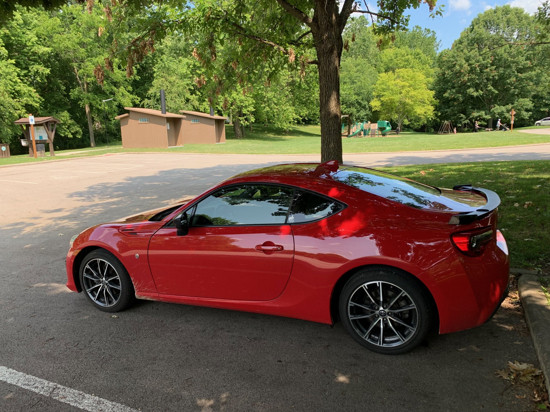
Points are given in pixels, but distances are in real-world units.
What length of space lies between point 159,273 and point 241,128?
192 feet

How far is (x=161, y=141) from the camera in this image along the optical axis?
37750mm

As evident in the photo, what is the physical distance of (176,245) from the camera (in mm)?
3717

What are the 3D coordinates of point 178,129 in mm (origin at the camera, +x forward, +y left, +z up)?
(41250, 10190, 8067)

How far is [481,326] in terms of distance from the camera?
3637 mm

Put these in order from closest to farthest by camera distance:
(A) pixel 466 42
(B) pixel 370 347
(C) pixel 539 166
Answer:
(B) pixel 370 347
(C) pixel 539 166
(A) pixel 466 42

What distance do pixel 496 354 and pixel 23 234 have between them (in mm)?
7973

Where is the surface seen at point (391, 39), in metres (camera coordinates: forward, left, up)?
(9.25, -2.75, 3.95)

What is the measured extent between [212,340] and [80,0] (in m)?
5.59

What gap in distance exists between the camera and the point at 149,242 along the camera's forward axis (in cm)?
386

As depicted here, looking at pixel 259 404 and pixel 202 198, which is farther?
pixel 202 198

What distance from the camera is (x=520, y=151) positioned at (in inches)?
758

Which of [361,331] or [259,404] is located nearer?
[259,404]

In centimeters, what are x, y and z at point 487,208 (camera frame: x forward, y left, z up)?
(323, -176, -2)

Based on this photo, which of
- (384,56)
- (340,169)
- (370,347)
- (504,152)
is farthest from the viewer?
(384,56)

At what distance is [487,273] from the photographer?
2955 mm

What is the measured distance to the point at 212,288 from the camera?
3.65m

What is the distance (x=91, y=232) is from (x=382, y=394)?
10.8ft

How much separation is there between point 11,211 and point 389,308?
9955 millimetres

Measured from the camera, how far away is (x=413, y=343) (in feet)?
10.2

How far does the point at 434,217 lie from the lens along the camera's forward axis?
304cm

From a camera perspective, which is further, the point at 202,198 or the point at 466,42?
the point at 466,42

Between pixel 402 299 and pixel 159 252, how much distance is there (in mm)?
2262
